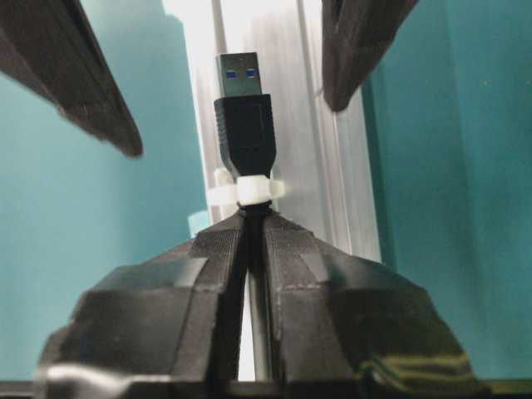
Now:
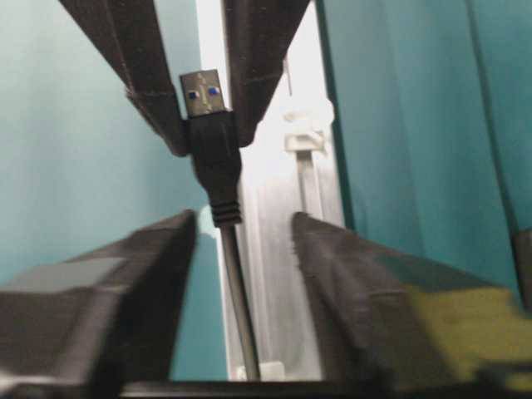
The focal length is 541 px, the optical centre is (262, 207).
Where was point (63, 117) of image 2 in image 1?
out of view
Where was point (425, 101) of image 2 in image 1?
out of view
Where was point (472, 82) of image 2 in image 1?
out of view
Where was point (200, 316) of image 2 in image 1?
[172, 125]
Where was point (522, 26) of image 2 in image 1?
out of view
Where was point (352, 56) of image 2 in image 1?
out of view
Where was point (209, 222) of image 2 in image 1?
[177, 8]
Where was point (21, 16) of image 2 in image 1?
out of view
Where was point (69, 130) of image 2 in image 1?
out of view
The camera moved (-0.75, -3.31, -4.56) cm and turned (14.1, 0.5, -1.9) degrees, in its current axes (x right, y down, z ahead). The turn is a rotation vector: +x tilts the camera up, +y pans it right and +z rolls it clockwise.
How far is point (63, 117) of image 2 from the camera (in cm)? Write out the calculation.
Match in image 1: out of view, so can't triangulate
Depth ≈ 28.4 cm
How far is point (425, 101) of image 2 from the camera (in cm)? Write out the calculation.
Match in image 1: out of view, so can't triangulate
Depth ≈ 28.5 cm
